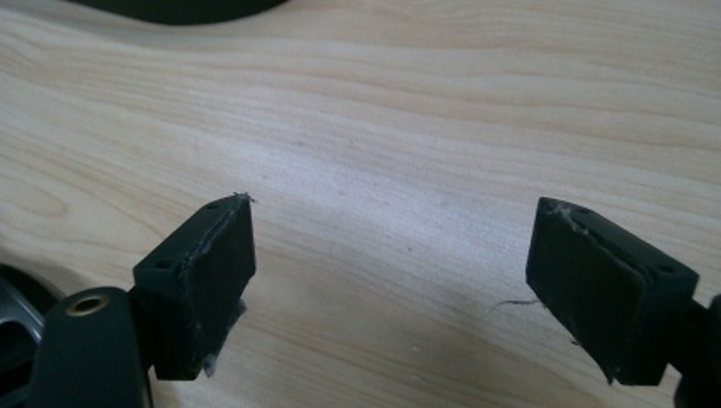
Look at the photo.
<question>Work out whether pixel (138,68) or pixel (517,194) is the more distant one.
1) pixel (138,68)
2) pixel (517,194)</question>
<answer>1) pixel (138,68)</answer>
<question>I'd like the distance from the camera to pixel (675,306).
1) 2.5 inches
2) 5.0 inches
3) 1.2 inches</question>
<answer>1) 2.5 inches</answer>
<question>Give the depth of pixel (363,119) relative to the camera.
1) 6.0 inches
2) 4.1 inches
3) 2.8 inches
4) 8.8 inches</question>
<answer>1) 6.0 inches</answer>
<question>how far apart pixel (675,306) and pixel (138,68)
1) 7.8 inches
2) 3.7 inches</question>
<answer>1) 7.8 inches</answer>
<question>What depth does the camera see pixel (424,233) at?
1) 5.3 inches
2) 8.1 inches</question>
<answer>1) 5.3 inches</answer>
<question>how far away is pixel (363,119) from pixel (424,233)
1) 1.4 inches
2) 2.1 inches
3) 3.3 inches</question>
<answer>2) 2.1 inches</answer>
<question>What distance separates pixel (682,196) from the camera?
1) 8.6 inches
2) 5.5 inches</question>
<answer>2) 5.5 inches</answer>
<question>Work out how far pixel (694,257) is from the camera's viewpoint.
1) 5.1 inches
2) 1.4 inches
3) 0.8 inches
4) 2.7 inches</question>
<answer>1) 5.1 inches</answer>
